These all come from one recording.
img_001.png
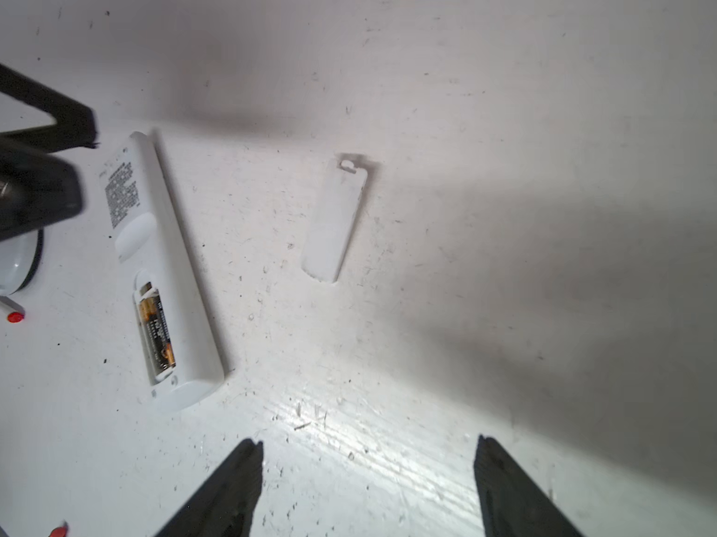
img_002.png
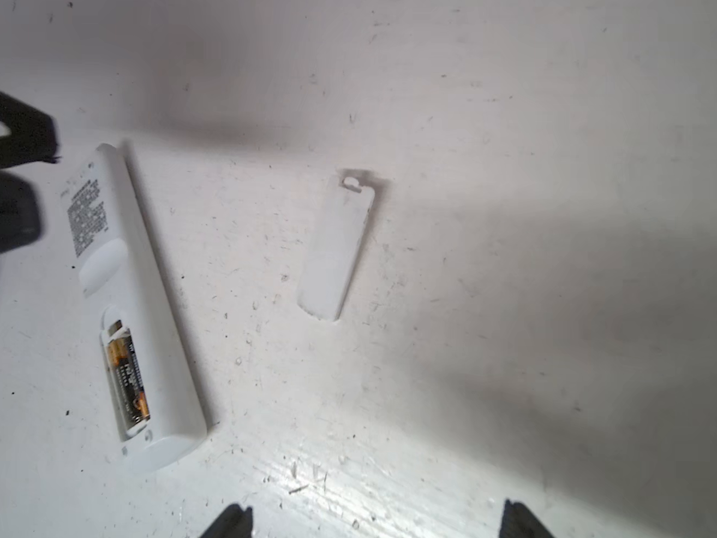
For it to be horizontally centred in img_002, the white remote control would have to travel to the right.
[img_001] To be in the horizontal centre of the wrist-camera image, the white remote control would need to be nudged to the right.
